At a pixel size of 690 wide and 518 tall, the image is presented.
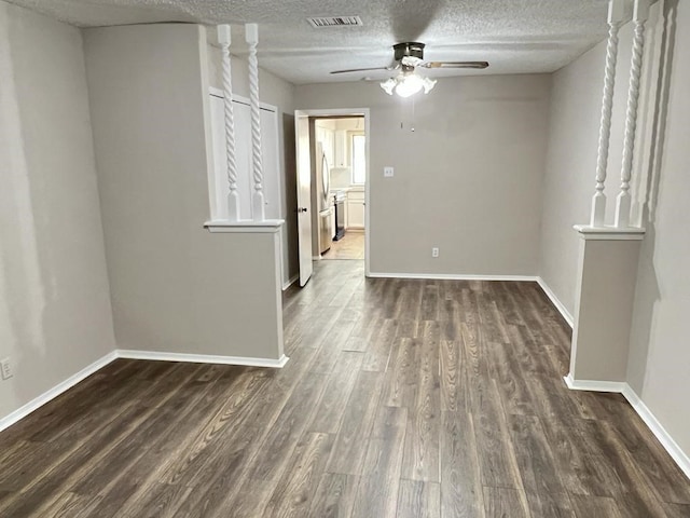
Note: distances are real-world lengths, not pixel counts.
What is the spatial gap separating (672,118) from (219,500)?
3.00 metres

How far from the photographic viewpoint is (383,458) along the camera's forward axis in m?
2.51

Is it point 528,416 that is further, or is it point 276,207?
point 276,207

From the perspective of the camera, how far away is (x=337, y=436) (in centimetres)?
271

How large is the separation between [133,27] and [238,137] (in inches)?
55.1

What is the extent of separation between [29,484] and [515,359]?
3.08 meters

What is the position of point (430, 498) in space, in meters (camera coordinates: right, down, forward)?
(0.38, 1.06, 2.21)

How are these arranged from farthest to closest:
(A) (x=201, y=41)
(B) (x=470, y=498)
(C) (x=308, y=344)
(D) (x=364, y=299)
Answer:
1. (D) (x=364, y=299)
2. (C) (x=308, y=344)
3. (A) (x=201, y=41)
4. (B) (x=470, y=498)

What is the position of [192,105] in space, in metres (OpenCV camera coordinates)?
(-1.03, -1.04, 3.36)

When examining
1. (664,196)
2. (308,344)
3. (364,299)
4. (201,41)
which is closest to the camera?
(664,196)

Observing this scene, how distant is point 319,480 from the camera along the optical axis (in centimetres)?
234

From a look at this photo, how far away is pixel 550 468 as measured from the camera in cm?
240

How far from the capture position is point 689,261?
7.96 feet

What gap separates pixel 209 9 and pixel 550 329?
11.8 feet

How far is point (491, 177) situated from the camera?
5852mm

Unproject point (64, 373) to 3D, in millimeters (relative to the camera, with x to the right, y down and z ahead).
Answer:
(-1860, 761, 3283)

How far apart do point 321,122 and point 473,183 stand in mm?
3497

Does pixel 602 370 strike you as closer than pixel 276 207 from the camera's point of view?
Yes

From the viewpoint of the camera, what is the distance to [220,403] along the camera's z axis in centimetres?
309

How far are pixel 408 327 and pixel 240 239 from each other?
5.73ft

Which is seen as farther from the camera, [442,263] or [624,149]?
[442,263]

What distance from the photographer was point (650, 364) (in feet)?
9.23

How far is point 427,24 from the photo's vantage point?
11.3 ft
